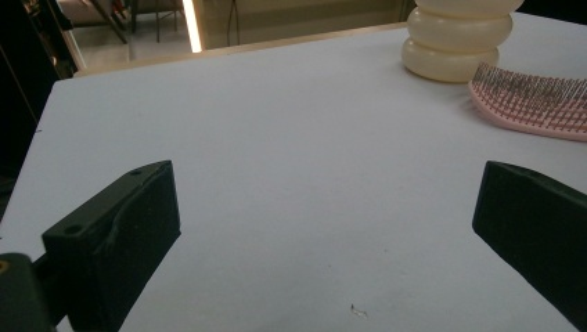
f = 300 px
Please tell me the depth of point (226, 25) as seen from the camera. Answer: 58 in
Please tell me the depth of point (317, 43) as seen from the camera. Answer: 17 in
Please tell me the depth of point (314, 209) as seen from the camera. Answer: 7 in
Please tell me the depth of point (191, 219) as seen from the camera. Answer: 7 in
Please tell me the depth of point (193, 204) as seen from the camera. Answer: 7 in
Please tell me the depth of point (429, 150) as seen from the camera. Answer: 9 in
